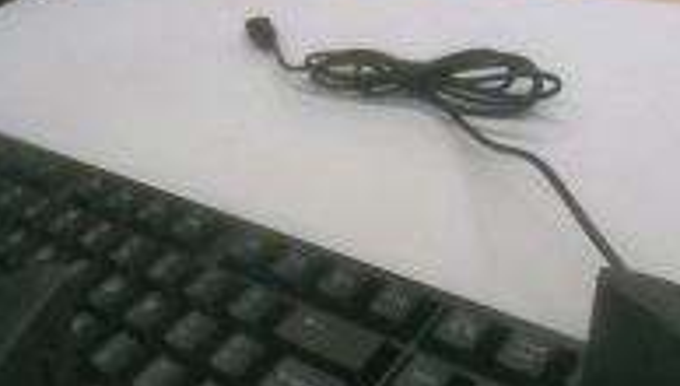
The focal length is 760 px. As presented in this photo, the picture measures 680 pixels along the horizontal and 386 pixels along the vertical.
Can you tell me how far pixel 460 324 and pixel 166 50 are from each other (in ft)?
1.032

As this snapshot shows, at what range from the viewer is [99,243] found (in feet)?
0.886

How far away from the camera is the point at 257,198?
32.4cm

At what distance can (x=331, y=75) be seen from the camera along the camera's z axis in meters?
0.395

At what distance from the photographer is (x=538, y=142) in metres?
0.338

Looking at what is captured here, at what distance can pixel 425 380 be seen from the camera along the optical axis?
0.669ft

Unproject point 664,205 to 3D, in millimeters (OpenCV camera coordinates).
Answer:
(117, 5, 292)

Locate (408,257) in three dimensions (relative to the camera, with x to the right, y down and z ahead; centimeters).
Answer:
(2.4, 2.4, 28.1)

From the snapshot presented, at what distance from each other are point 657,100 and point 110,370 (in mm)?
265

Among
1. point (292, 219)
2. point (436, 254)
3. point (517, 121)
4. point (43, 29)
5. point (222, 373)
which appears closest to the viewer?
point (222, 373)

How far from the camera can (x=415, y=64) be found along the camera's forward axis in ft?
1.230

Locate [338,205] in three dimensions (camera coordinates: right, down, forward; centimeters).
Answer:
(-0.2, 0.5, 31.4)

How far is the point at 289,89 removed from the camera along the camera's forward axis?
40.6 cm

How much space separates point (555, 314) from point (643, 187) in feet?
0.265

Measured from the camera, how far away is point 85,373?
8.82 inches

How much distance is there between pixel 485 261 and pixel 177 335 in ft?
0.372

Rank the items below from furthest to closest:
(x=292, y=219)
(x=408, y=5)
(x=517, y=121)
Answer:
(x=408, y=5) > (x=517, y=121) > (x=292, y=219)

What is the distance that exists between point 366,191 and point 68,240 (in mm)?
121

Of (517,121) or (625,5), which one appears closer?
(517,121)

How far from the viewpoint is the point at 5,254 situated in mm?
271

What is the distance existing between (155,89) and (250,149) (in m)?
0.097

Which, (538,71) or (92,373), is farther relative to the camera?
(538,71)

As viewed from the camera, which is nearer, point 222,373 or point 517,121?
point 222,373
